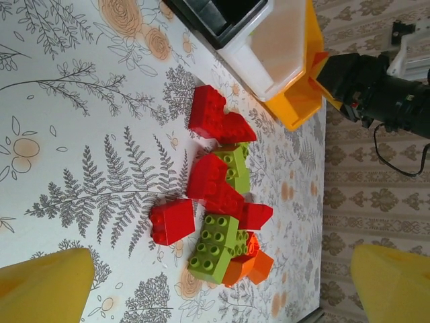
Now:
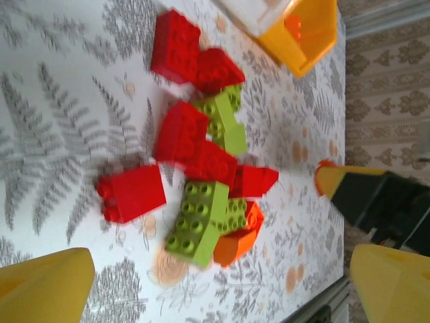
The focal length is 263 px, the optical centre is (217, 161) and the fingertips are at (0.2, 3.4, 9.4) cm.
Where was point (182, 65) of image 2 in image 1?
[212, 126]
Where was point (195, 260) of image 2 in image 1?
[213, 278]
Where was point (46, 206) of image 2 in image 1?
[119, 228]
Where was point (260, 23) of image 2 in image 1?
[266, 93]
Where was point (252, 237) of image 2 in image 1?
[251, 263]
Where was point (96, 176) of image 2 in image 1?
[149, 207]
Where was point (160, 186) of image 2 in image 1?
[191, 216]
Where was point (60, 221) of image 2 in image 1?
[126, 239]
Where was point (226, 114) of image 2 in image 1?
[240, 163]
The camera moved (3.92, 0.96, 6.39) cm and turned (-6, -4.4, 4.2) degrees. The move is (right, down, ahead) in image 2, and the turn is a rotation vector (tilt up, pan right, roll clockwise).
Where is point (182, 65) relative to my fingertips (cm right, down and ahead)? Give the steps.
Same point in image 1: (212, 126)
Lens distortion: small
With the camera's turn undone = (212, 126) rotated by (6, 4.4, -4.2) degrees = (229, 97)
Disparity in x = 229 - 182 = 47 px
Pixels from centre = 229 - 217 = 12 px
Depth = (focal length * move right - pixels from centre * move ahead) / disparity = (263 * 3.92 - 12 * 6.39) / 47 = (1030.96 - 76.68) / 47 = 954.28 / 47 = 20.3 cm
Right of the camera = (x - centre x) * depth / focal length = (182 - 217) * 20.3 / 263 = -2.7 cm
Down from the camera = (y - centre y) * depth / focal length = (65 - 161) * 20.3 / 263 = -7.4 cm
From the fingertips = (right, down, depth) - fingertips = (-2.7, -7.4, 20.3) - (0.2, 3.4, 9.4) = (-2.9, -10.8, 10.9) cm
Between the fingers? no
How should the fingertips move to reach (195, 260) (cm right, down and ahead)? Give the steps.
Same point in image 1: (213, 278)
Lens distortion: small
With the camera's turn undone = (213, 278) rotated by (6, 4.4, -4.2) degrees = (240, 246)
Disparity in x = 240 - 195 = 45 px
Pixels from centre = 240 - 217 = 23 px
Depth = (focal length * move right - pixels from centre * move ahead) / disparity = (263 * 3.92 - 23 * 6.39) / 45 = (1030.96 - 146.97) / 45 = 883.99 / 45 = 19.6 cm
Right of the camera = (x - centre x) * depth / focal length = (195 - 217) * 19.6 / 263 = -1.6 cm
Down from the camera = (y - centre y) * depth / focal length = (260 - 161) * 19.6 / 263 = 7.4 cm
From the fingertips = (right, down, depth) - fingertips = (-1.6, 7.4, 19.6) - (0.2, 3.4, 9.4) = (-1.8, 4.0, 10.2) cm
Between the fingers? no
